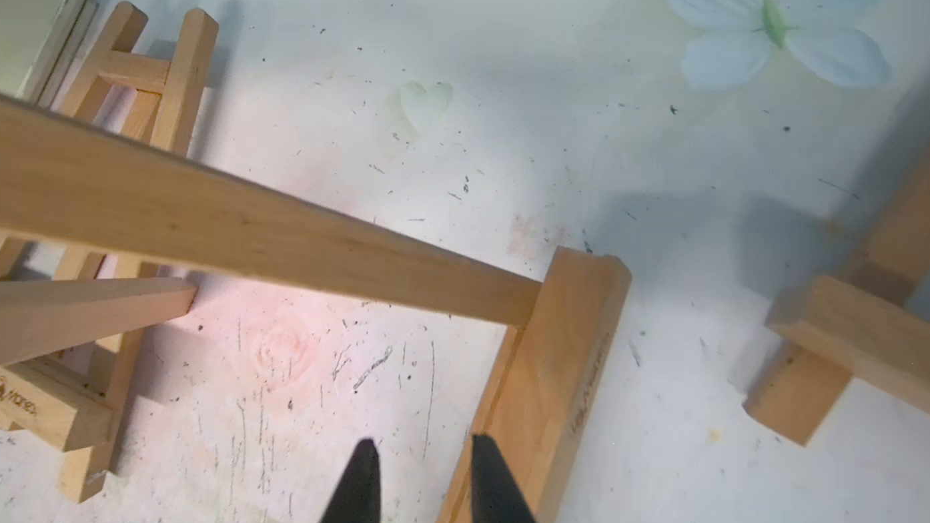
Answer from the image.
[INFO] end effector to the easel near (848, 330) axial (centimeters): 5.7
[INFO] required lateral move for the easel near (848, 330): right
